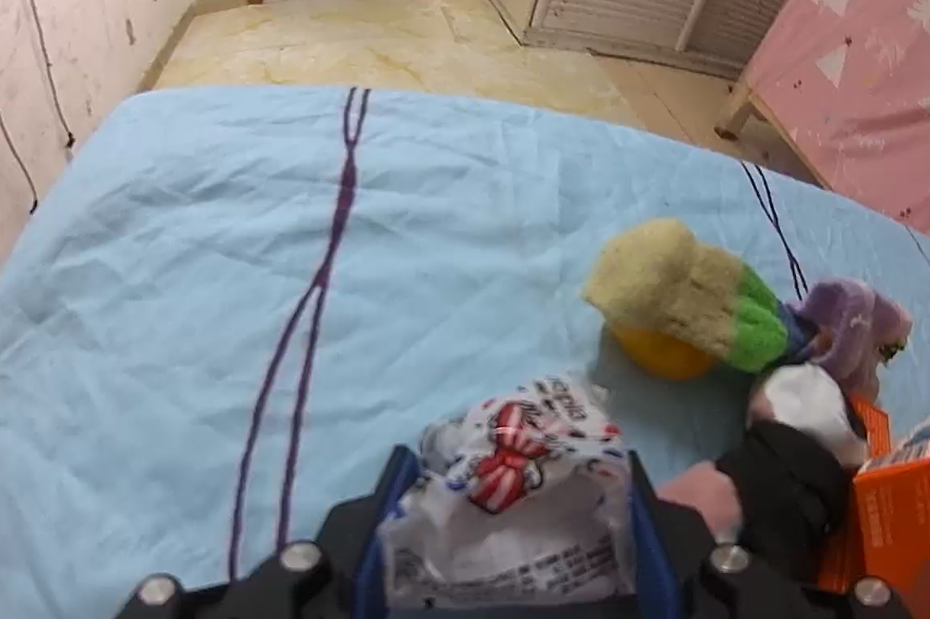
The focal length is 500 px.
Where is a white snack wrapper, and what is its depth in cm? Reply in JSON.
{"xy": [517, 508], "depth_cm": 9.5}
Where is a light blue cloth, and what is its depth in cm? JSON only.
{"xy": [89, 435], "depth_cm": 10.2}
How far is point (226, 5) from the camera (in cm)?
163.1
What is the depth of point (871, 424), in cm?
14.0
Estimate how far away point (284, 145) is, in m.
0.174
